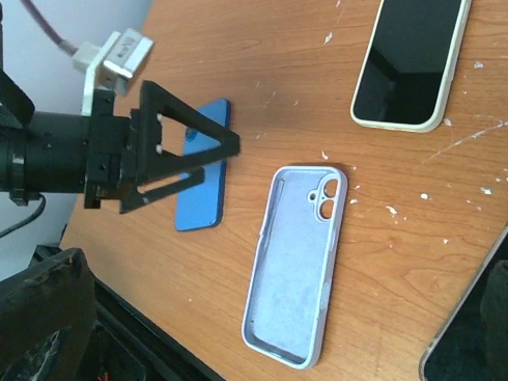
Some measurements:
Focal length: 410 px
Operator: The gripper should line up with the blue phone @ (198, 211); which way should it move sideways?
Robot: Left
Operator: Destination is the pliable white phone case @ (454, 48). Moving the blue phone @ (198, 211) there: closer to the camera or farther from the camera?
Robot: Closer
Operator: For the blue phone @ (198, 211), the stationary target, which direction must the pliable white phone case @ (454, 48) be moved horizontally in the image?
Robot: Left
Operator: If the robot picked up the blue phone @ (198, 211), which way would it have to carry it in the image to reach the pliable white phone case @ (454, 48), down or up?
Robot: Up
